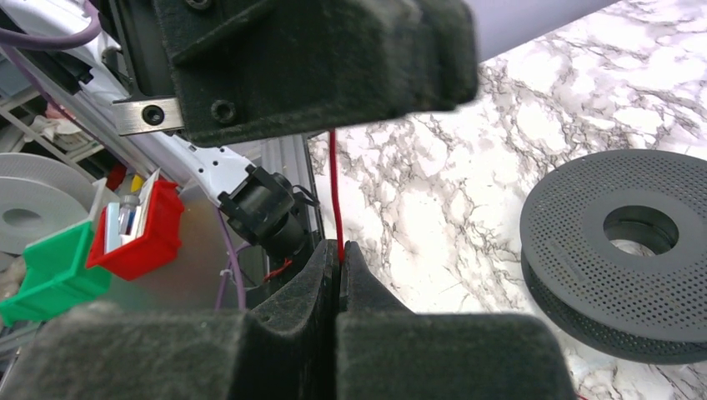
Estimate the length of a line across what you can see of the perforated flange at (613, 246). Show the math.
True span ~ 19.6 cm
Opposite edges: (613, 151), (613, 347)
Span in pixels = 347 - 151 = 196 px
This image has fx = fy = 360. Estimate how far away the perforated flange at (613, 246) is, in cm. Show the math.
Distance = focal length * true span / span in pixels = 360 * 19.6 / 196 = 36.0 cm
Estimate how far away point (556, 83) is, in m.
0.563
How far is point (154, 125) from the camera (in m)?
0.105
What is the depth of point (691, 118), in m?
0.444
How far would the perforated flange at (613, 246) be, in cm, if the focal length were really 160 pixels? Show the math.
Distance = focal length * true span / span in pixels = 160 * 19.6 / 196 = 16.0 cm
